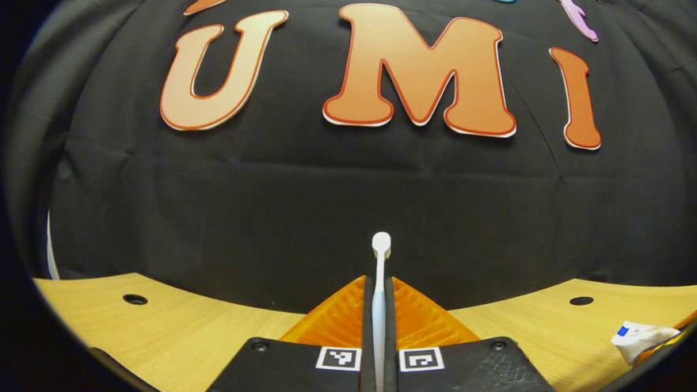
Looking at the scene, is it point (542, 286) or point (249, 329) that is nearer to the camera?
point (249, 329)

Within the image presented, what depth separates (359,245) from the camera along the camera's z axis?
17.51 inches

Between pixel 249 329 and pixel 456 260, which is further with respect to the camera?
pixel 456 260

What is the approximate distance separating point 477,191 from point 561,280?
1.344 ft

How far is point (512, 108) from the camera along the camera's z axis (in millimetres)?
424

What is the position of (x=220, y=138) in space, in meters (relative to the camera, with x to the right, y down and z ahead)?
(-0.252, -0.118, 0.436)

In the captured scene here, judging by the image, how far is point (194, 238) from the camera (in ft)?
1.443

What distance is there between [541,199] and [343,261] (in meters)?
0.442

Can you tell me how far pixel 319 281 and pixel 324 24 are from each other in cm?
59.5

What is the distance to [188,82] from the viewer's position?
16.98 inches

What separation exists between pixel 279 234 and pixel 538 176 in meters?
0.549

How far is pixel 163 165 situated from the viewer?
43.4 cm

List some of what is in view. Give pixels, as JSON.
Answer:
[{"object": "white toothbrush", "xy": [381, 245]}, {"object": "toothpaste tube", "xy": [637, 337]}]

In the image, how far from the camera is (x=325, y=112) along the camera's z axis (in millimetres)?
428

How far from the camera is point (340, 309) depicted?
110 millimetres

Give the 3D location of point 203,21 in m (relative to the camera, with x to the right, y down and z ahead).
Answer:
(-0.411, -0.495, 0.432)

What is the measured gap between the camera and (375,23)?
0.416 metres
